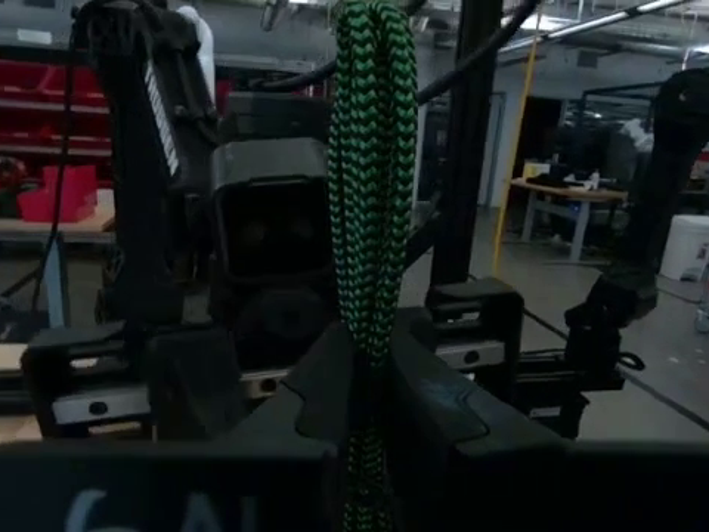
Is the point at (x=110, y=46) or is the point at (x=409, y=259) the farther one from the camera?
Looking at the point at (x=110, y=46) and the point at (x=409, y=259), the one further back is the point at (x=409, y=259).
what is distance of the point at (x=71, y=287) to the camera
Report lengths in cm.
The camera sees the point at (x=71, y=287) at a depth of 304 cm.
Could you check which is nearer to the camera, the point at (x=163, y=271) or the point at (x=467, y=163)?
Between the point at (x=163, y=271) and the point at (x=467, y=163), the one that comes first in depth is the point at (x=163, y=271).
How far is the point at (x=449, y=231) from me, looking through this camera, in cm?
The estimated depth of the point at (x=449, y=231) from the camera is 56 cm.
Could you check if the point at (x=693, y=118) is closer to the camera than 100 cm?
Yes
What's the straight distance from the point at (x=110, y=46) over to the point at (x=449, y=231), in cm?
distance from the point at (x=110, y=46) to the point at (x=449, y=231) is roughly 38 cm
